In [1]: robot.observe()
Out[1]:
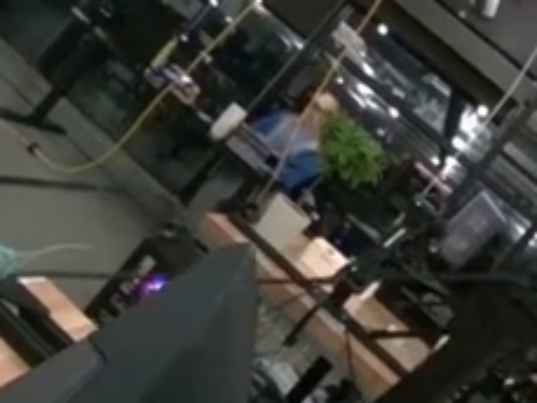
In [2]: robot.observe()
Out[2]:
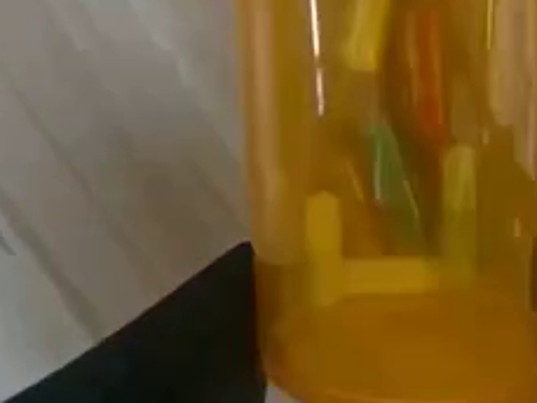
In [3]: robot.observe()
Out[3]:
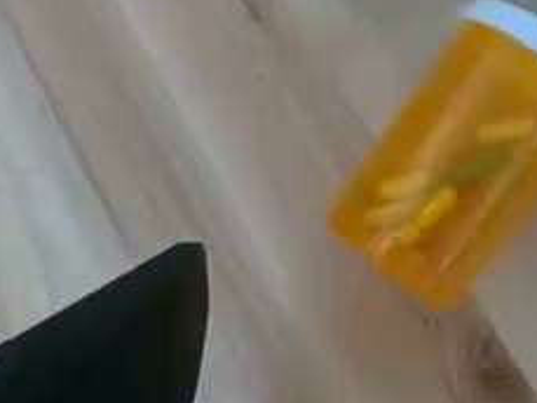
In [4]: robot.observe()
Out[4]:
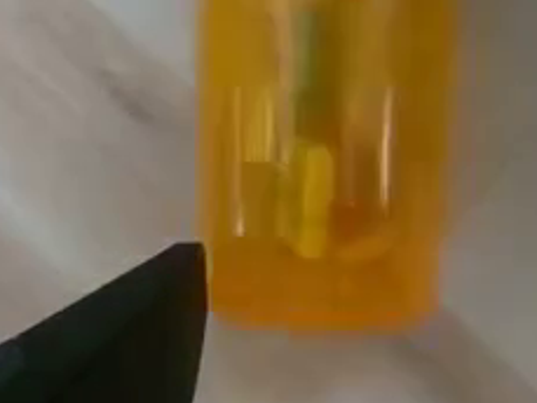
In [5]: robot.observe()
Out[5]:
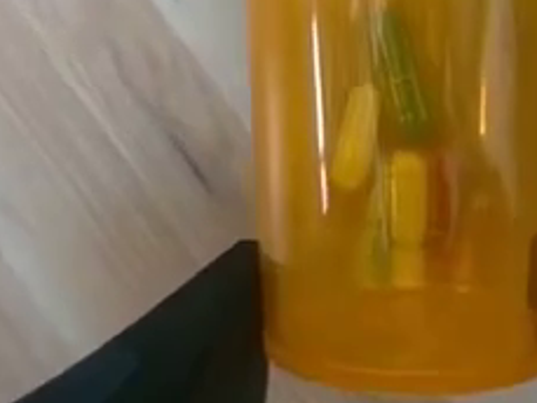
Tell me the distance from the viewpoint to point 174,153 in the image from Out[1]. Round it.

Around 4.6 m.

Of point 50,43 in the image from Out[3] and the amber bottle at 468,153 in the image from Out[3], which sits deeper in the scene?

Point 50,43 in the image from Out[3] lies farther out.

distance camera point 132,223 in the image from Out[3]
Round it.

Roughly 0.2 m.

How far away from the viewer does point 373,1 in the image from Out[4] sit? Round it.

Its depth is about 0.1 m.

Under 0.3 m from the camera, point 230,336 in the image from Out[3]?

Yes.

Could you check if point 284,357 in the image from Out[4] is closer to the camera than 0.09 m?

No.

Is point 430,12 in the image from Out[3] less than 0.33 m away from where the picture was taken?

Yes.

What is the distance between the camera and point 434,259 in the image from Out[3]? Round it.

Estimated at 0.2 m.

